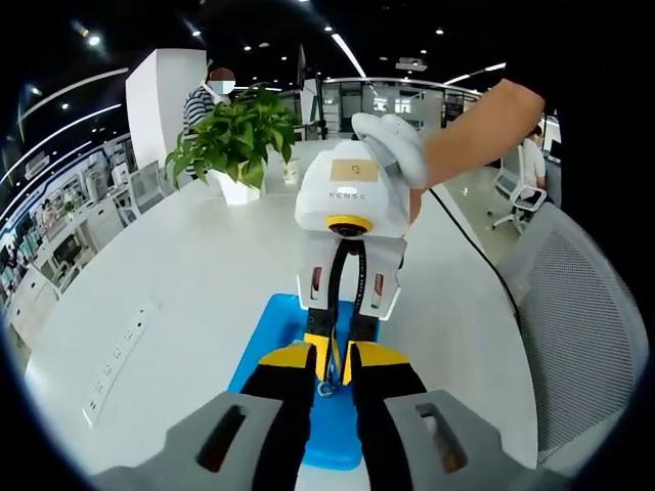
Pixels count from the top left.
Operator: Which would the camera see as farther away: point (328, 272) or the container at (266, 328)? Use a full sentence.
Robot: Seen from the camera, of point (328, 272) and the container at (266, 328) the further one is the container at (266, 328).
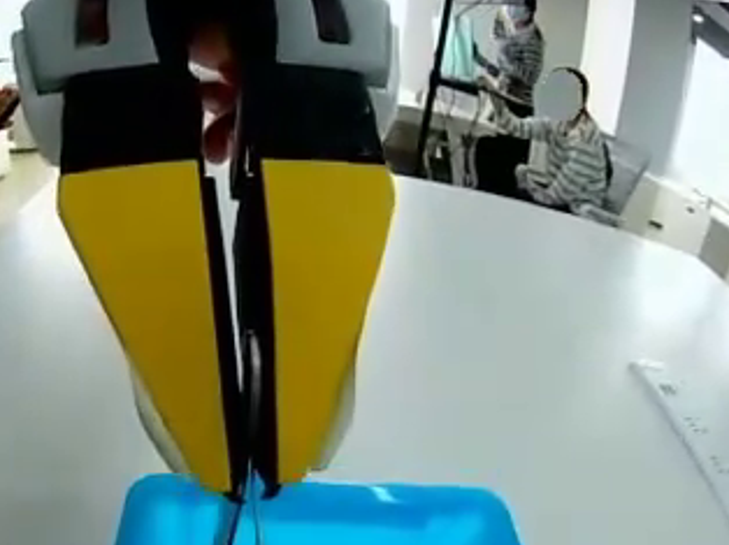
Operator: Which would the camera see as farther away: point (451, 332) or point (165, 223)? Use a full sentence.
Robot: Seen from the camera, of point (451, 332) and point (165, 223) the further one is point (451, 332).
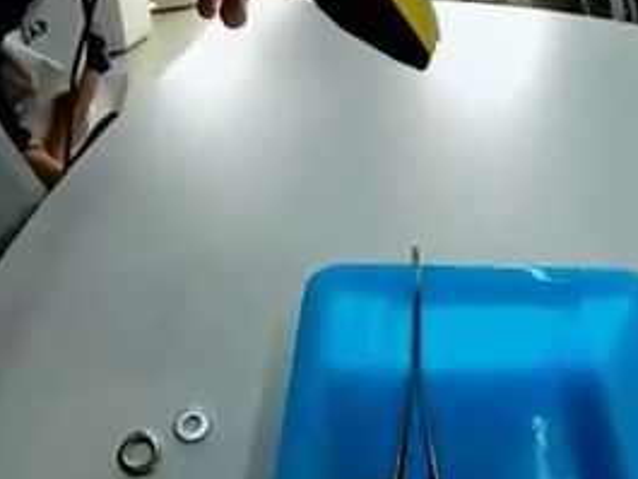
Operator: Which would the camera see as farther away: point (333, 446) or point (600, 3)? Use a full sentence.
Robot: Seen from the camera, of point (333, 446) and point (600, 3) the further one is point (600, 3).
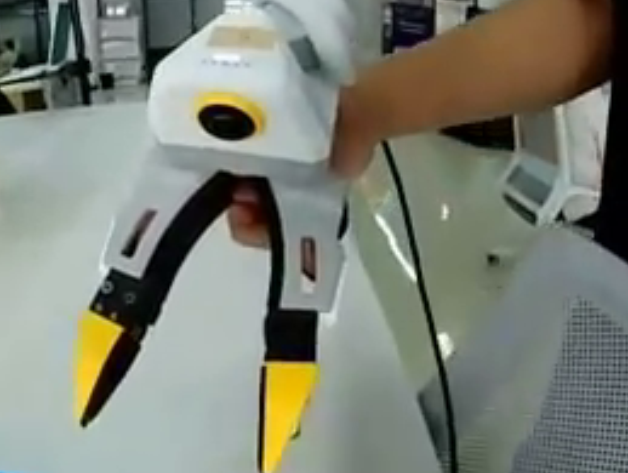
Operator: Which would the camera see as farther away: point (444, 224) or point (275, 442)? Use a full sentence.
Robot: Seen from the camera, of point (444, 224) and point (275, 442) the further one is point (444, 224).
